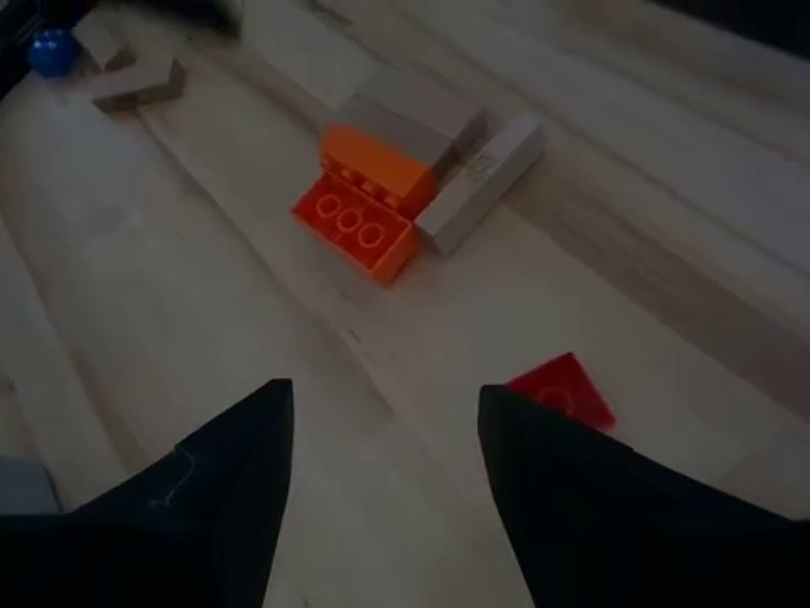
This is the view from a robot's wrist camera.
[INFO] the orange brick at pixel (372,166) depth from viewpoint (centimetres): 28
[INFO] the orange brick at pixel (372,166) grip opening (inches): 1
